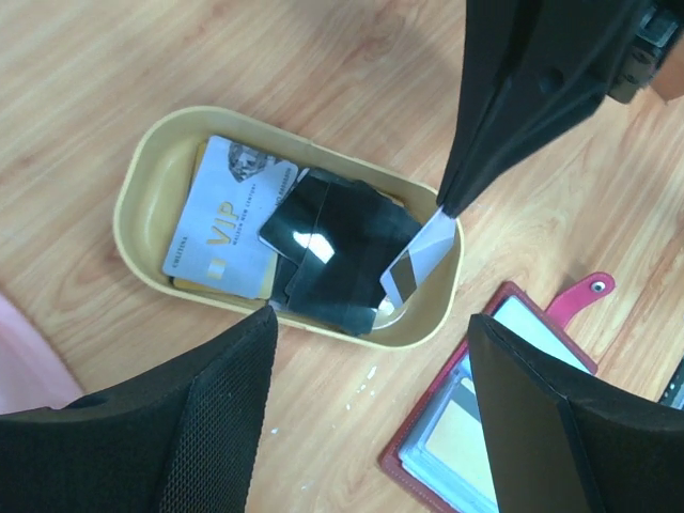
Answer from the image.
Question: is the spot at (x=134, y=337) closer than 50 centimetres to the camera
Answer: Yes.

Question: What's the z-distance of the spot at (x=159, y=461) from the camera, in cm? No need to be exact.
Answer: 7 centimetres.

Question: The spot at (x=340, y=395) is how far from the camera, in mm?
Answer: 295 millimetres.

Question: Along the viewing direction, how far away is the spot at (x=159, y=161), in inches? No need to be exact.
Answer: 11 inches.

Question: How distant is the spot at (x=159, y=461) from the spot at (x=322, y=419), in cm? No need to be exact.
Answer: 23 centimetres.

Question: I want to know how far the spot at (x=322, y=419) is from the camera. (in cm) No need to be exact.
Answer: 29 centimetres.

